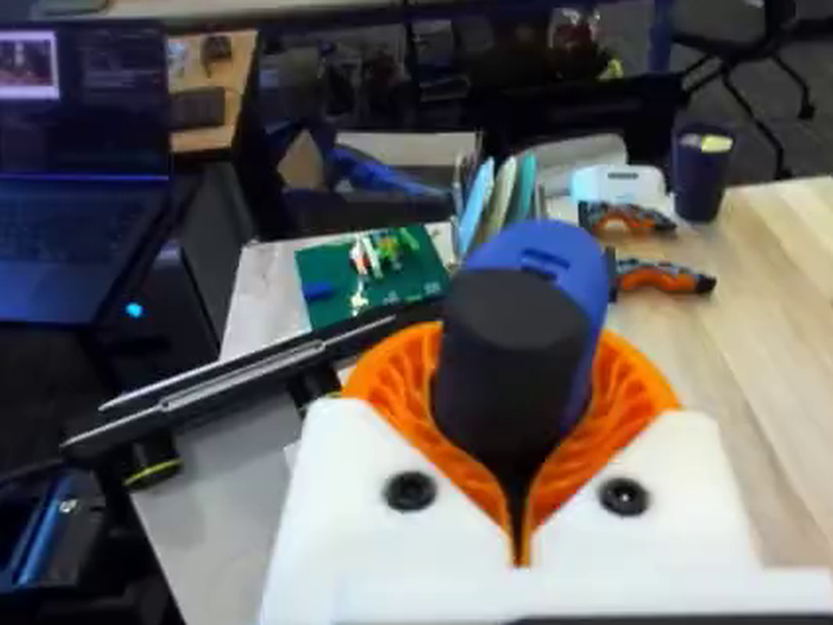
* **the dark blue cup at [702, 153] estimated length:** 4 in
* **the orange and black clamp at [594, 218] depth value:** 33 in
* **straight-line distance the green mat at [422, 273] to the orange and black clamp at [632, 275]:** 9 in
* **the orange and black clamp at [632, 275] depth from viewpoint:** 30 in
